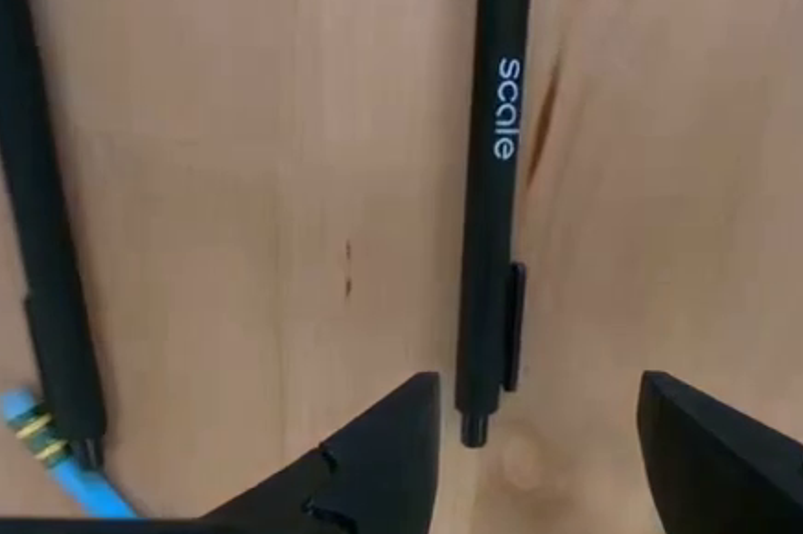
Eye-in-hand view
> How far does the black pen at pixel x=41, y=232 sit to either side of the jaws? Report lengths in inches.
Left by 3.9 inches
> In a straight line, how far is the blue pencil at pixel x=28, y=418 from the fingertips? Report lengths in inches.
About 4.7 inches
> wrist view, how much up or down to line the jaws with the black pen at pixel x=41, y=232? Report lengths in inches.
Up by 1.0 inches
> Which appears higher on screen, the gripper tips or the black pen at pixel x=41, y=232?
The black pen at pixel x=41, y=232
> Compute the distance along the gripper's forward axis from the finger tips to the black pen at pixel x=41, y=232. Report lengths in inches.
About 0.9 inches
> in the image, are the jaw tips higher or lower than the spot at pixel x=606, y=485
Higher
